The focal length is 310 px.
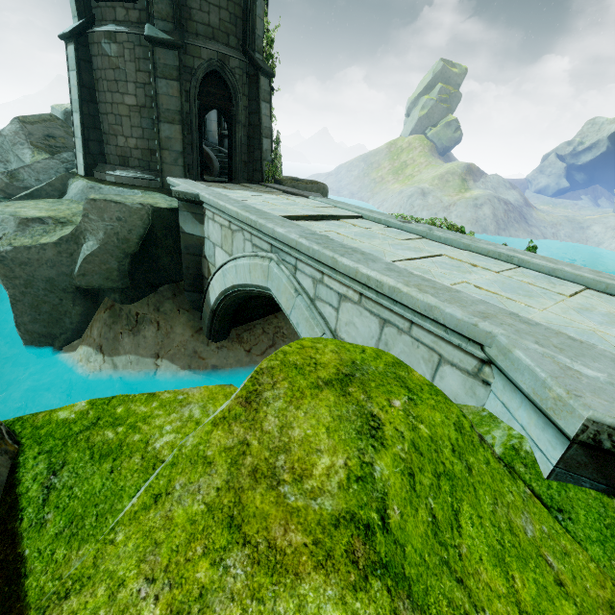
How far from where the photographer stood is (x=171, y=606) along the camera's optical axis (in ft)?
3.61

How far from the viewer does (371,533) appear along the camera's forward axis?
1346 mm

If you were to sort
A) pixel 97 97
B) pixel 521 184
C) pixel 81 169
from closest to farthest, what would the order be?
1. pixel 97 97
2. pixel 81 169
3. pixel 521 184

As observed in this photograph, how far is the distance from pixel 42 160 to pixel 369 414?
53.0 feet

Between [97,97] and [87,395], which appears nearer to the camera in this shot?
[87,395]

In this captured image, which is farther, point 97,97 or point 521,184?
point 521,184

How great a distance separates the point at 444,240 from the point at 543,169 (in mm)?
75971

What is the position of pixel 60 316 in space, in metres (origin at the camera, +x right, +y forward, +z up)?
(-7.60, 9.45, -0.28)

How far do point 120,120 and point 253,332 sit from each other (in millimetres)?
8516

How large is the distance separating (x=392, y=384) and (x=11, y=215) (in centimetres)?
1210

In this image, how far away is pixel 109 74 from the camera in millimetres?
9992

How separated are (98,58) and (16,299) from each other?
318 inches

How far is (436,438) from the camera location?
1815 millimetres

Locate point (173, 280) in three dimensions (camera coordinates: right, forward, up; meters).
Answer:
(-4.36, 10.01, 0.89)

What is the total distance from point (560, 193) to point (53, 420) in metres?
80.5

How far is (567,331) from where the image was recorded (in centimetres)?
326

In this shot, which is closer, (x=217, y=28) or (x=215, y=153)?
(x=217, y=28)

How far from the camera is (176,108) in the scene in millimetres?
9898

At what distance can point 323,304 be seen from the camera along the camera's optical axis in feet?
15.6

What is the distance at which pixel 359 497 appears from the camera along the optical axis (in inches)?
56.9

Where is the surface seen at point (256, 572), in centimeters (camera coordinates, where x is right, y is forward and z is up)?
(-20, 119, -102)

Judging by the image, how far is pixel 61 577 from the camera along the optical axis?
5.47 ft

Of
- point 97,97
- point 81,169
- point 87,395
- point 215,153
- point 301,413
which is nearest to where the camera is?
point 301,413
